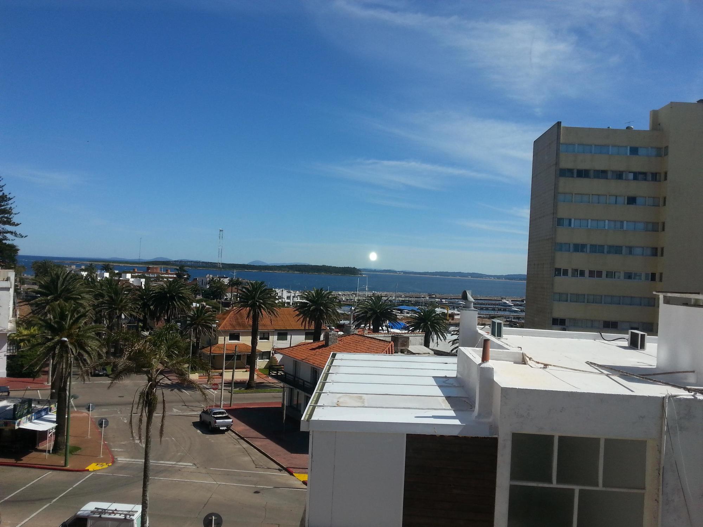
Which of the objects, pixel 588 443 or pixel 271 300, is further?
pixel 271 300

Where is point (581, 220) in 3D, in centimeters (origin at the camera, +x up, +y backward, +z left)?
(455, -5225, -2411)

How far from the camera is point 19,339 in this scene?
3947 cm

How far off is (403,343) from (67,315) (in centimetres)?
2133

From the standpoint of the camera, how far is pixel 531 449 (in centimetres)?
813

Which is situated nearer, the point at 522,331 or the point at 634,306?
the point at 522,331

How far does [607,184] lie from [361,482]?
52.4 m

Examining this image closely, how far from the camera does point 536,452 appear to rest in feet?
26.7

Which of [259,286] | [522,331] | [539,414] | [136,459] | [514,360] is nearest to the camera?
[539,414]

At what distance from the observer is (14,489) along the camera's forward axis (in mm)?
22219

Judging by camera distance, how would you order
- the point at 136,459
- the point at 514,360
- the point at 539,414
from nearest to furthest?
the point at 539,414 < the point at 514,360 < the point at 136,459

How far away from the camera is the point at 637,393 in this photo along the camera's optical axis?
8.14 m

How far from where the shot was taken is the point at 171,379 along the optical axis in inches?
1961

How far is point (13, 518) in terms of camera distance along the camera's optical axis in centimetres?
1902

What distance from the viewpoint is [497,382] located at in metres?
8.60

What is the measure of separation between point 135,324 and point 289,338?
20491mm

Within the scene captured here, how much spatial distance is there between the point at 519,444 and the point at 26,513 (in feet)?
67.0

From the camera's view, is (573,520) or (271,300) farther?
(271,300)

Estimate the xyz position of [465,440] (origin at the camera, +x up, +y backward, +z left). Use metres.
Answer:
(-2.94, -8.26, -1.88)

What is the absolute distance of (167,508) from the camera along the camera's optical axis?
20.8 metres

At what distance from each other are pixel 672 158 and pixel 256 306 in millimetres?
44029

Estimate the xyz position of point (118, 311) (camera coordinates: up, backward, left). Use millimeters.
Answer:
(-4647, -48656, 22687)

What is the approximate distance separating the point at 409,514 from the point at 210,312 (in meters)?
46.5
